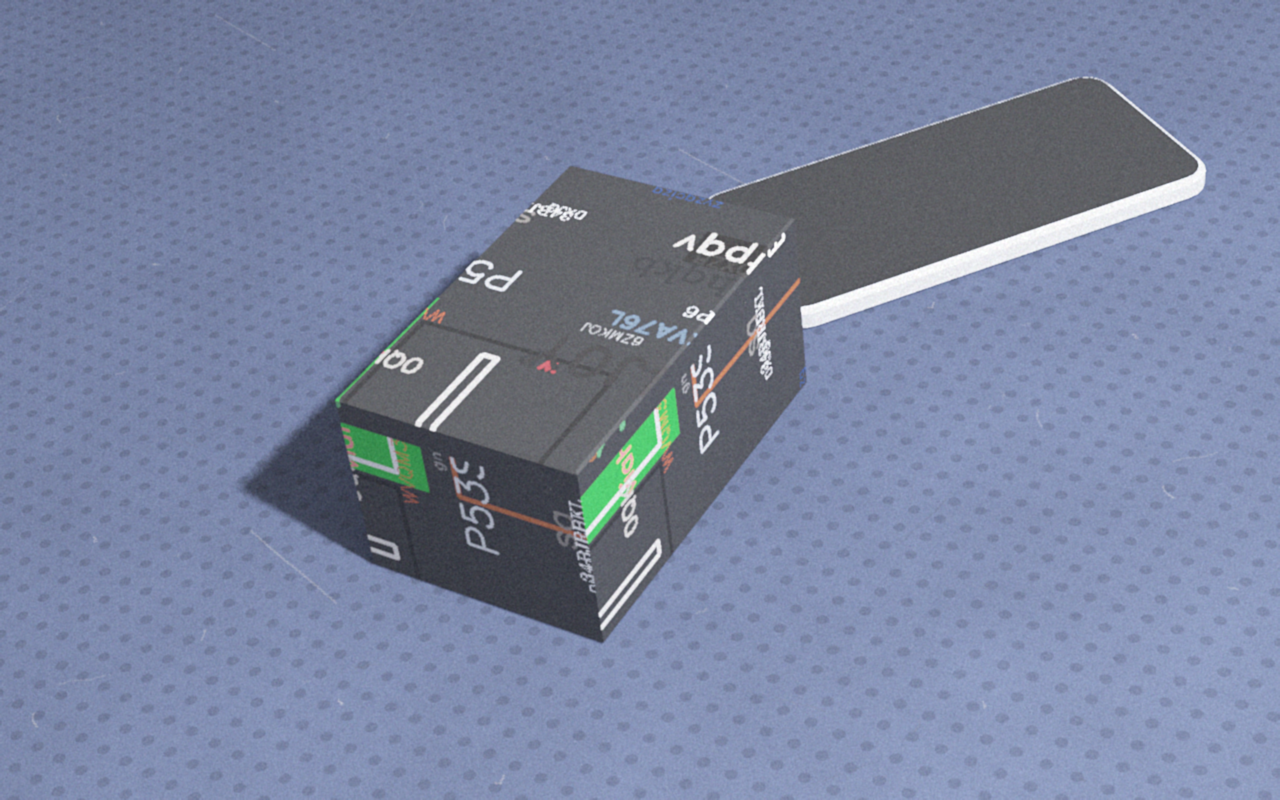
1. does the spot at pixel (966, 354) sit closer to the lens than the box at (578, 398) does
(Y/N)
N
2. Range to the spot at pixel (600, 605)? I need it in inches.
23.5 in, roughly.
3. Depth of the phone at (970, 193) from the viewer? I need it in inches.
It's roughly 29.0 in from the lens.
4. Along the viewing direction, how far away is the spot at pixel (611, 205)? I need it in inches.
That's 25.9 in.
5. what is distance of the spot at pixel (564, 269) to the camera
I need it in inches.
It's roughly 25.0 in from the lens.
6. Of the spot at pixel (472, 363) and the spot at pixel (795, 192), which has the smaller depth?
It's the spot at pixel (472, 363).
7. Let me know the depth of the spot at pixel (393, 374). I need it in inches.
It's roughly 23.8 in from the lens.
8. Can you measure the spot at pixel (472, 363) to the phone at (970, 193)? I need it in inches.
8.2 in
